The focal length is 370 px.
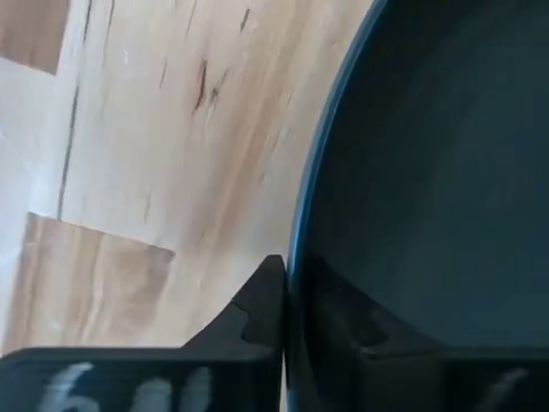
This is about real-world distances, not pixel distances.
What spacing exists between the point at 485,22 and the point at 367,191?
58 mm

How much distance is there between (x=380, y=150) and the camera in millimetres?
110

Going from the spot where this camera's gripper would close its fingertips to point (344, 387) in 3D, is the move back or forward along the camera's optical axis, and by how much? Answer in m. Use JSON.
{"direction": "back", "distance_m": 0.046}

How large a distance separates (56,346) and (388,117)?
0.127 m

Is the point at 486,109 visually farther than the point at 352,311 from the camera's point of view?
Yes

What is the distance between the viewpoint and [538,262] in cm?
12.8

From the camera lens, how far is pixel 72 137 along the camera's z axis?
0.329 ft

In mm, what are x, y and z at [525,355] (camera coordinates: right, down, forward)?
(24, 14, 36)

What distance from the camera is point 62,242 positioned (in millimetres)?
108

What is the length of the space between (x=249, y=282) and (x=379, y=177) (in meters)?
0.053

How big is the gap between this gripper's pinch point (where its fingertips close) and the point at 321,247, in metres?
0.011

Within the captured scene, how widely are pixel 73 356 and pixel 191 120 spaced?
3.15 inches

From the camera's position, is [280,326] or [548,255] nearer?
[280,326]

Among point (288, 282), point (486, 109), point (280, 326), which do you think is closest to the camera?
point (280, 326)

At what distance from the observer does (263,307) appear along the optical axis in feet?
0.235

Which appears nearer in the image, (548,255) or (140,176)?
(140,176)

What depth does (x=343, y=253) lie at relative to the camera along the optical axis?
114mm

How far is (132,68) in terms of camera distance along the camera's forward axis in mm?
97

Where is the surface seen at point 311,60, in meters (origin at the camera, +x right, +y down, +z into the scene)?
(0.010, -0.041, 0.104)

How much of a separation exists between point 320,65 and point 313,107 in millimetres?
11

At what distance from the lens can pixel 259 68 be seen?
0.336ft

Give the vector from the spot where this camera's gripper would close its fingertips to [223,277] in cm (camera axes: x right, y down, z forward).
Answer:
(-2.3, 0.3, 1.0)

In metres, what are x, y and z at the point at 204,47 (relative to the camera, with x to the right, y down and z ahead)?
(-0.019, -0.042, 0.099)

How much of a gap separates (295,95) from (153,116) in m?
0.040

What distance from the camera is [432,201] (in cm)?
11.7

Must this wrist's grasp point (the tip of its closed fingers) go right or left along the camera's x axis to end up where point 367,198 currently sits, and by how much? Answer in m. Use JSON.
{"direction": "right", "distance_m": 0.022}

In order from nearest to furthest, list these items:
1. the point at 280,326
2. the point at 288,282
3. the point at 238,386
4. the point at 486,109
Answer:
the point at 238,386 < the point at 280,326 < the point at 288,282 < the point at 486,109
